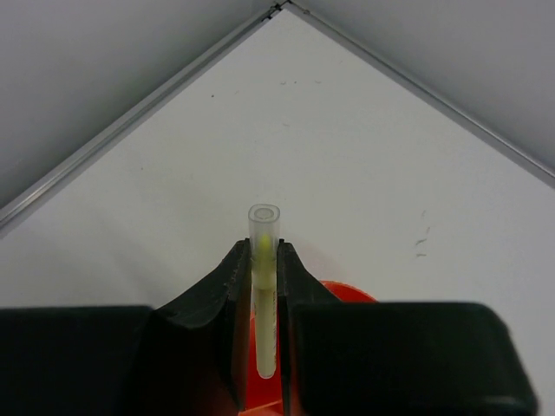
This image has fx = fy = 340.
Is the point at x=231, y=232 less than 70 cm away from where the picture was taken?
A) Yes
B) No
A
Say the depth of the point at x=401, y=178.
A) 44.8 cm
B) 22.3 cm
A
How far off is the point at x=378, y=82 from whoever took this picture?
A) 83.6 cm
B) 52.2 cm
B
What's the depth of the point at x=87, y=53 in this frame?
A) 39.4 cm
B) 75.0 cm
A
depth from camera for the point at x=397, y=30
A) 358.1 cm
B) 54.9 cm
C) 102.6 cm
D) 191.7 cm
B
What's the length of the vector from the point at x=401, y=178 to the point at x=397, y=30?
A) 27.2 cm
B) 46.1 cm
A
